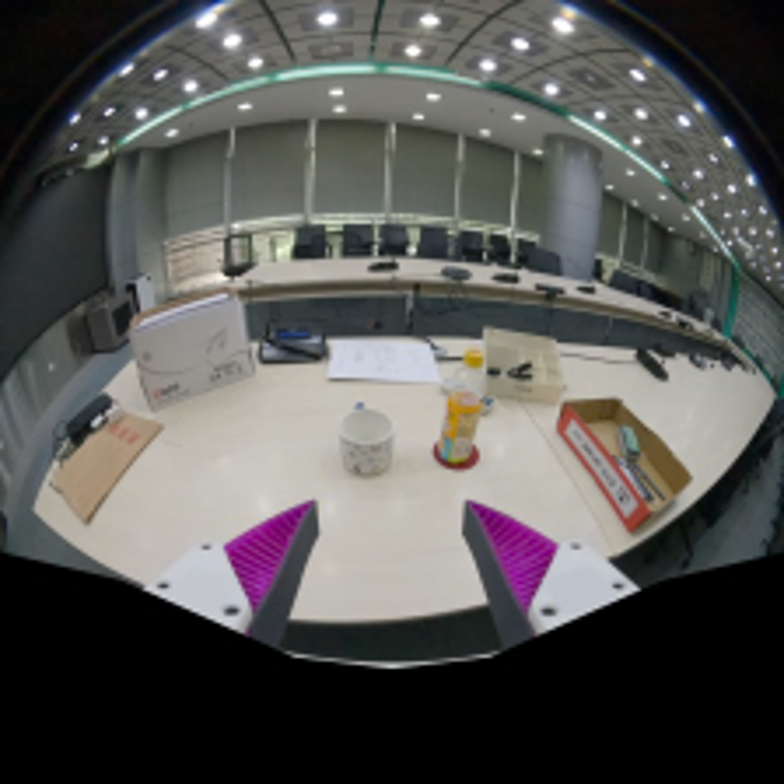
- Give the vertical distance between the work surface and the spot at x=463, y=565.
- 0.0 cm
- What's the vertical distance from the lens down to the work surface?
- 40.4 cm
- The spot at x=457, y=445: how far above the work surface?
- 5.1 cm
